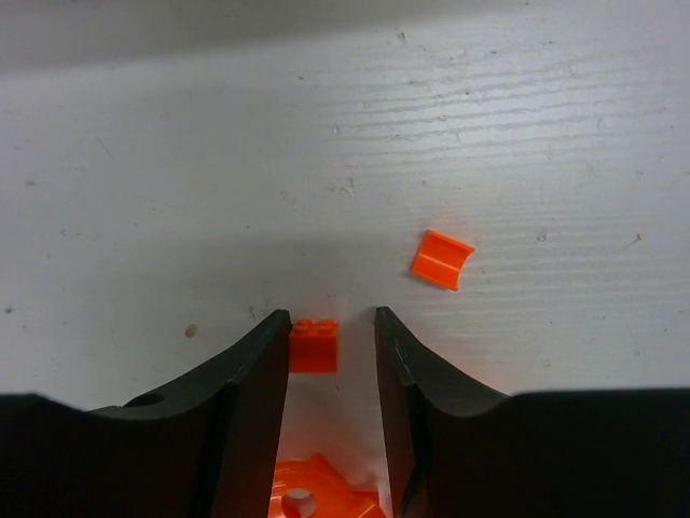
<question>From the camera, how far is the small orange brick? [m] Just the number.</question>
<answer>0.141</answer>
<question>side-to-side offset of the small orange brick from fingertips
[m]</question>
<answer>left 0.006</answer>
